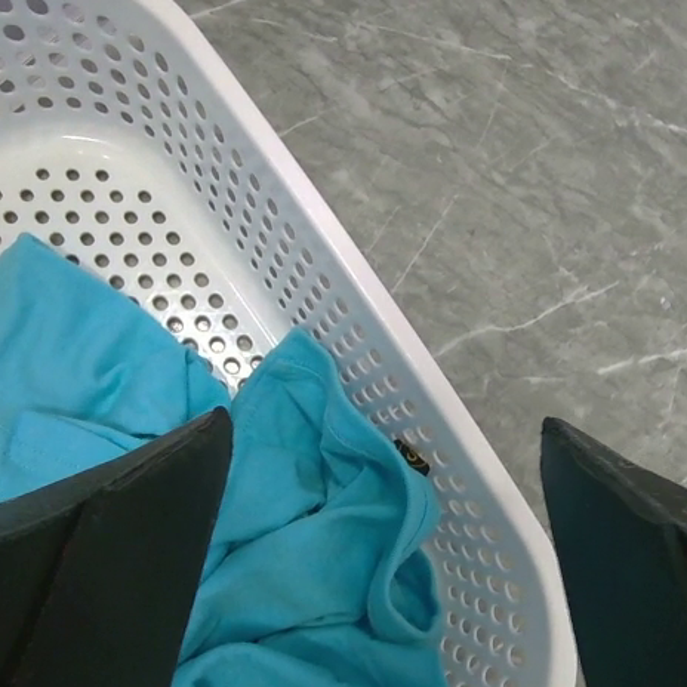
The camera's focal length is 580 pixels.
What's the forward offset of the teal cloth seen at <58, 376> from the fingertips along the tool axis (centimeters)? Roughly 6.1 cm.
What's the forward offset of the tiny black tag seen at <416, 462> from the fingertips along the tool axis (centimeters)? Roughly 3.4 cm.
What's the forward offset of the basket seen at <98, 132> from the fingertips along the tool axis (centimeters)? Roughly 16.8 cm.
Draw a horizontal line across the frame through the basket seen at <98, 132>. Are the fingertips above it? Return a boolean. False.
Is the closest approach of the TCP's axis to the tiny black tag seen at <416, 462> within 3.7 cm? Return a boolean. False
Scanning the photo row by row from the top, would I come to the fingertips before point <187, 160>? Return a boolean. False.
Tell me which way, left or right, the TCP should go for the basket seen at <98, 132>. Left.
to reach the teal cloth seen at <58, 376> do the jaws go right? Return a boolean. False
